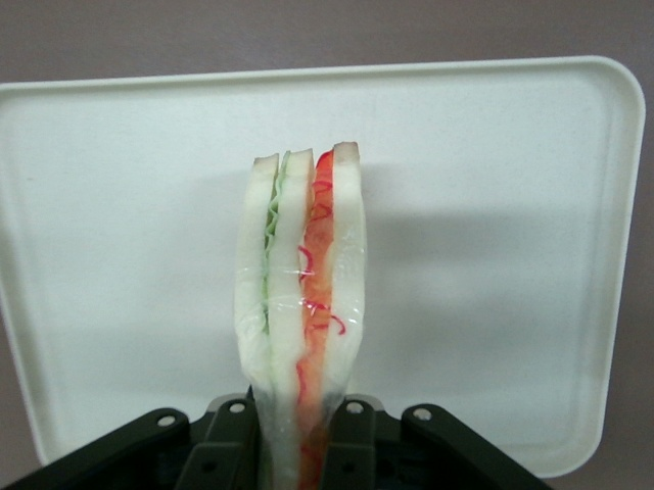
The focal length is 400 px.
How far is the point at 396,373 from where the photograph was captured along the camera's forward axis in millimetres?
261

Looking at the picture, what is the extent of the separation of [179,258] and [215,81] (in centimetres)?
10.7

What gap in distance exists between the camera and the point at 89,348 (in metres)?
0.26

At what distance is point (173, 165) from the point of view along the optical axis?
0.763ft

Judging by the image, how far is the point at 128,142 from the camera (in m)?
0.23

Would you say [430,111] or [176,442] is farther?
[430,111]

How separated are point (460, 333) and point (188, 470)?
0.20 m

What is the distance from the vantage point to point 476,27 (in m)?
0.21

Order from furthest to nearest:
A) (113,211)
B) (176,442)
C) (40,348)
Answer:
(40,348)
(113,211)
(176,442)

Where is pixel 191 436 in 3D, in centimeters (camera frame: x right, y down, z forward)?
(-3.7, 5.0, 10.6)

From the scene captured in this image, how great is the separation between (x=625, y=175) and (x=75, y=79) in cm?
32.2

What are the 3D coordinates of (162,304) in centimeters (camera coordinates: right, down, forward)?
(-10.7, 3.5, 25.2)

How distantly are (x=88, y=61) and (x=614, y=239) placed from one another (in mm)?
325

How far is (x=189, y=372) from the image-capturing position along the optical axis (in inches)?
10.35

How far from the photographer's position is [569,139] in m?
0.23

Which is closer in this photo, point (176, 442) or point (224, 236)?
point (176, 442)

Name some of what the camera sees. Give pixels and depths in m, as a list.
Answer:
- sandwich (302,307): 0.123 m
- tray (491,204): 0.236 m

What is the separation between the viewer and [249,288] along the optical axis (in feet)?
0.42
